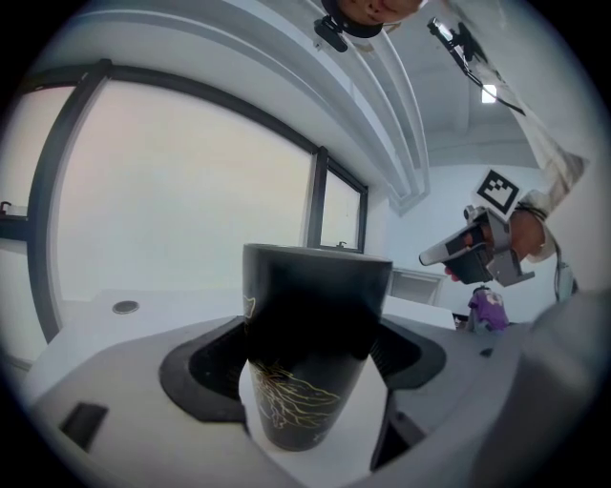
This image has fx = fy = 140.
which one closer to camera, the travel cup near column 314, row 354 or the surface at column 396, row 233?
The travel cup near column 314, row 354
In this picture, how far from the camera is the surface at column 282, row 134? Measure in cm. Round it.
Approximately 92 centimetres
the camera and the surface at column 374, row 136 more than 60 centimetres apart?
Yes
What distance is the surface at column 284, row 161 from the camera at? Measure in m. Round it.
Approximately 0.98 metres
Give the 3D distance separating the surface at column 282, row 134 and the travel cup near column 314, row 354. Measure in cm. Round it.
Approximately 125 centimetres
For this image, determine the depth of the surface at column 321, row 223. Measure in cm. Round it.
Approximately 117 centimetres
